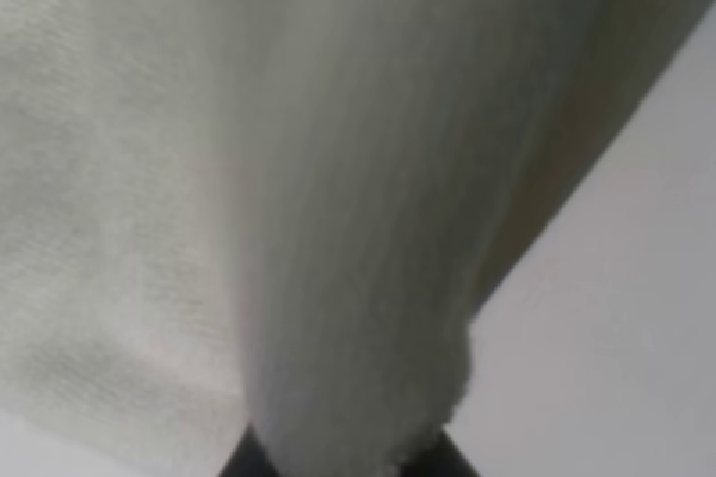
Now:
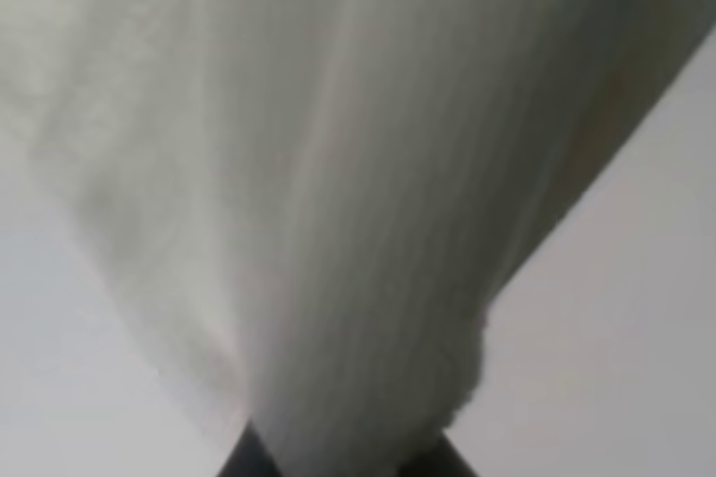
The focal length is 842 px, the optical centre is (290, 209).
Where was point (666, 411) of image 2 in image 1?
[686, 467]
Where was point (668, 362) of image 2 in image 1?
[683, 414]
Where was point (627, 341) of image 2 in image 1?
[632, 398]
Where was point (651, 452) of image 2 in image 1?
out of view
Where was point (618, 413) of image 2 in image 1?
out of view
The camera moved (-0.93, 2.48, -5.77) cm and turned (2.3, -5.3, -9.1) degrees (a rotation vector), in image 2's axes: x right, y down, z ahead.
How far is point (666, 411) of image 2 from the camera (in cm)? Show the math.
Same point in image 1: (686, 467)
Lens distortion: small
Without the rotation = (686, 467) rotated by (-2.3, 5.3, 9.1) degrees = (740, 588)
Disparity in y = 588 - 411 = 177 px
Pixels from centre = 588 - 209 = 379 px
Depth = (focal length * move down - pixels from centre * move ahead) / disparity = (842 * 2.48 - 379 * (-5.77)) / 177 = (2088.16 - (-2186.83)) / 177 = 4274.99 / 177 = 24.2 cm
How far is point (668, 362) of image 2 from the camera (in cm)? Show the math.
Same point in image 1: (683, 414)
Lens distortion: small
Without the rotation = (683, 414) rotated by (-2.3, 5.3, 9.1) degrees = (744, 531)
Disparity in y = 531 - 362 = 169 px
Pixels from centre = 531 - 209 = 322 px
Depth = (focal length * move down - pixels from centre * move ahead) / disparity = (842 * 2.48 - 322 * (-5.77)) / 169 = (2088.16 - (-1857.94)) / 169 = 3946.1 / 169 = 23.3 cm
